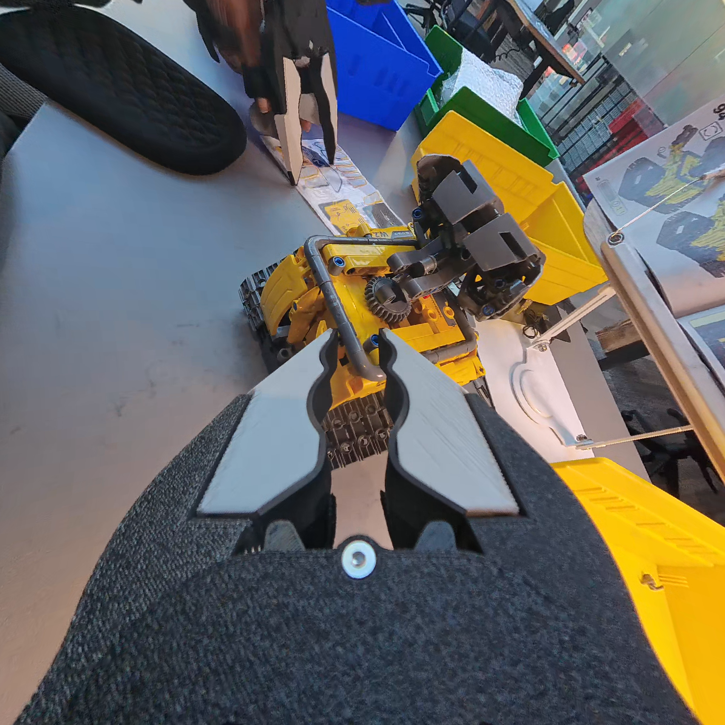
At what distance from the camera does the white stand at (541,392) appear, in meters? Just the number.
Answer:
0.394
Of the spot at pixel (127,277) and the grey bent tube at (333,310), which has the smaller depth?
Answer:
grey bent tube at (333,310)
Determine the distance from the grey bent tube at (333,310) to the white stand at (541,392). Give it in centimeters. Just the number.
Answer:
35.3
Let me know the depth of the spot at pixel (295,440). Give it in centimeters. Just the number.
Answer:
7.8
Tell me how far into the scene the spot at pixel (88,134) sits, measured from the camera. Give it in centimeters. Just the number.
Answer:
25.2
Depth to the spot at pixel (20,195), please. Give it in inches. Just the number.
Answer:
8.2
